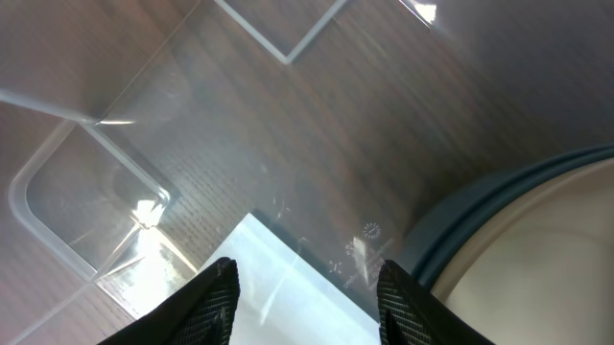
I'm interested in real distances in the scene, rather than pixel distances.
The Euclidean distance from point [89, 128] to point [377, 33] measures 17.6 centimetres.
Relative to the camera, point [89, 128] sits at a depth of 18.2 centimetres.
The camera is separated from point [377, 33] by 17.4 centimetres.
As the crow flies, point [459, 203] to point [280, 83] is 12.2 centimetres.
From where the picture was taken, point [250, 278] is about 18.4 centimetres away.
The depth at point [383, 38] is 17.4 centimetres.
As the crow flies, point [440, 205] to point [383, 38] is 10.0 centimetres.
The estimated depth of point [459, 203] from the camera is 17.5 centimetres.
